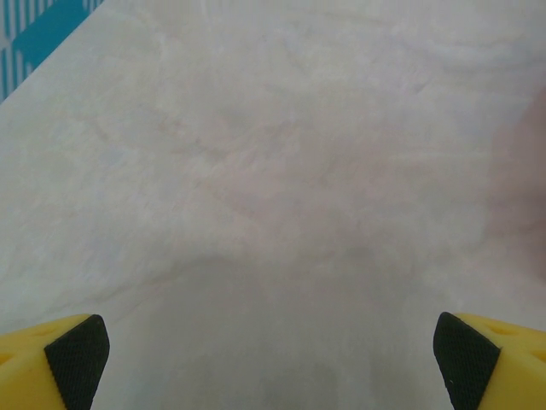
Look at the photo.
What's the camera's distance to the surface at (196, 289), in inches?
6 in
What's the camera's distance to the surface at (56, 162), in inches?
8 in
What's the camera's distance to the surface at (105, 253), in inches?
6 in
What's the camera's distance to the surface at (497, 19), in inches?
9 in
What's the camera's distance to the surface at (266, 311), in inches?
6 in
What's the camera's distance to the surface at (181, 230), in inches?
7 in
